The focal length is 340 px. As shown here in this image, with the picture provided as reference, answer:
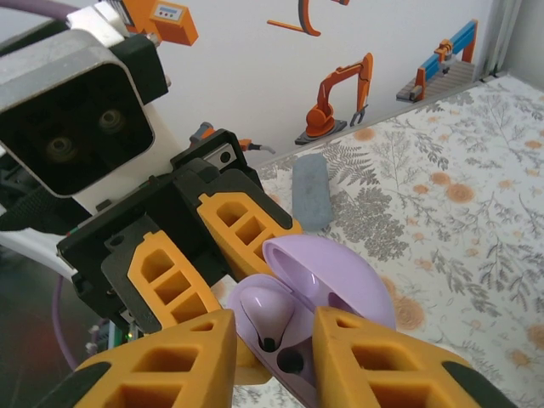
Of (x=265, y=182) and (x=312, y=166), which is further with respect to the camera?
(x=265, y=182)

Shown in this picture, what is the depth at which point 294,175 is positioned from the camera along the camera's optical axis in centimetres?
58.1

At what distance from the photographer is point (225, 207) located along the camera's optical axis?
13.5 cm

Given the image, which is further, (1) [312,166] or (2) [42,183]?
(1) [312,166]

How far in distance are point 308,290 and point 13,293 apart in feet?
2.26

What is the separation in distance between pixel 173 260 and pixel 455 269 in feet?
1.39

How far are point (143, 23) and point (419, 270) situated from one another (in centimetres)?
54.8

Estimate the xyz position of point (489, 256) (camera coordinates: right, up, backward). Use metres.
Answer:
(0.285, -0.070, -0.438)

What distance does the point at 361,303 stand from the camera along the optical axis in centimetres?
8.5

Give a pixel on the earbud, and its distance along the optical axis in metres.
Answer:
[265, 310], 0.095 metres

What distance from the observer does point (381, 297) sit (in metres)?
0.09

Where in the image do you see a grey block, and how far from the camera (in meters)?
[310, 191], 0.540 meters

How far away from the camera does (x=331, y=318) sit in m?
0.08

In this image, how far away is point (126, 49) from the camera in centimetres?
11.5

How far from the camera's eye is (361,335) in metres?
0.07

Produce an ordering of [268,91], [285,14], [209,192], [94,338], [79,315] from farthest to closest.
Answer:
[268,91] > [285,14] > [79,315] > [94,338] > [209,192]

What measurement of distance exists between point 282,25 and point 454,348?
54.6cm

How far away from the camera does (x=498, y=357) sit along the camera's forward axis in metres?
0.36

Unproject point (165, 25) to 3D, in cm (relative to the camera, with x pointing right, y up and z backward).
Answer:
(-17.1, 28.1, -52.7)
